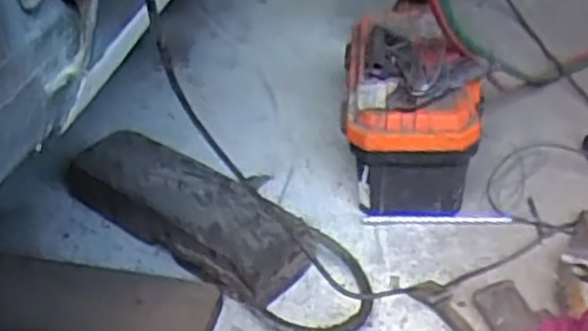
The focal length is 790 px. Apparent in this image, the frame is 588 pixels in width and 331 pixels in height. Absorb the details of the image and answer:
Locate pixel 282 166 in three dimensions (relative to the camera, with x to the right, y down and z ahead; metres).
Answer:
(-0.022, 0.001, 1.428)

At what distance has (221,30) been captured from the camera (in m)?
1.819

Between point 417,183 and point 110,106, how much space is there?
23.27 inches

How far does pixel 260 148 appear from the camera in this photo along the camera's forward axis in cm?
146.1

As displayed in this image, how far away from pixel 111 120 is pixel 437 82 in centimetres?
61.2

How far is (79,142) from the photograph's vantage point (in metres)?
1.429

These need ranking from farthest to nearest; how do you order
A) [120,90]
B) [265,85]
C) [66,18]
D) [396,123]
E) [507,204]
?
[265,85] → [120,90] → [507,204] → [396,123] → [66,18]

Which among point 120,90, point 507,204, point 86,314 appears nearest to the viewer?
point 86,314

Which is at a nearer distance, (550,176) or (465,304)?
(465,304)

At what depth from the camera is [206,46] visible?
178.5cm

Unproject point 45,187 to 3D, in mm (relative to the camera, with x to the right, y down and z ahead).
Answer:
(-436, 38, 1376)

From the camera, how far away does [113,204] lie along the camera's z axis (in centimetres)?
126.8

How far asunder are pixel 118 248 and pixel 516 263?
24.86 inches

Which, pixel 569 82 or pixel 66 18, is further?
pixel 569 82

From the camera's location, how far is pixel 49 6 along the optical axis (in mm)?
670

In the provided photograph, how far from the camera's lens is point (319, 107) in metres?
1.491

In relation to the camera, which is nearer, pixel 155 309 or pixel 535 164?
pixel 155 309

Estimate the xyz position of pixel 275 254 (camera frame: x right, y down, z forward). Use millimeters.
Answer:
(-26, 126, 1109)

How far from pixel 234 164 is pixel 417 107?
15.26 inches

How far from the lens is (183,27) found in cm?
180.9

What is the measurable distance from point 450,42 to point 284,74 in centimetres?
45.0

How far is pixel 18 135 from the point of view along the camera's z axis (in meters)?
0.651

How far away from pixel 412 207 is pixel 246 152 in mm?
335
